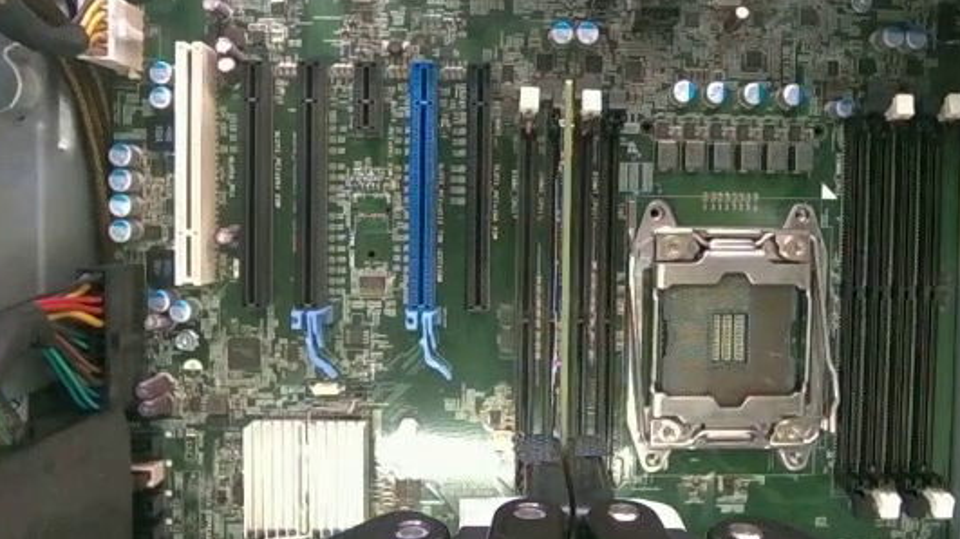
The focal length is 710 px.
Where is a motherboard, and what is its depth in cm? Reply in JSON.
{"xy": [463, 210], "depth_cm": 26.9}
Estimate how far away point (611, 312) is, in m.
0.270
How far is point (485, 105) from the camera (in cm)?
26.2
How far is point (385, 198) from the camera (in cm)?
26.8
